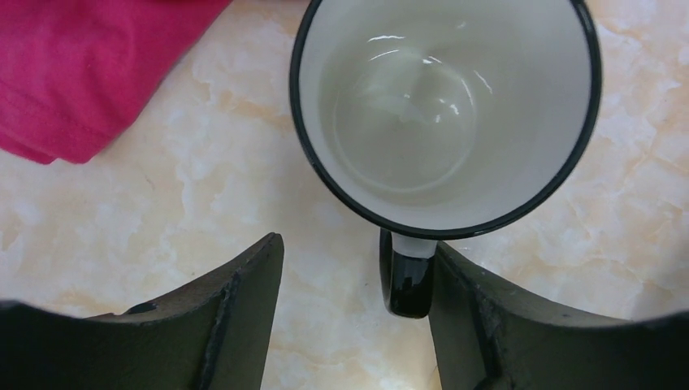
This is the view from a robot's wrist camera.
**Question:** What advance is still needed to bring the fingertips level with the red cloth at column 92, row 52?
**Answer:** Approx. 8.3 cm.

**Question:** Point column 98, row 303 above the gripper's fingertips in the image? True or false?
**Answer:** False.

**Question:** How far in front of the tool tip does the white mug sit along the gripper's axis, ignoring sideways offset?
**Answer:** Approx. 5.7 cm.

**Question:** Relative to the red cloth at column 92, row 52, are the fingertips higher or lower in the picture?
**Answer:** Lower.

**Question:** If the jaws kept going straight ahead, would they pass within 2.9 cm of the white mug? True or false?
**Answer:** False.

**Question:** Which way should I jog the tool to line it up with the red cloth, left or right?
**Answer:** Left.

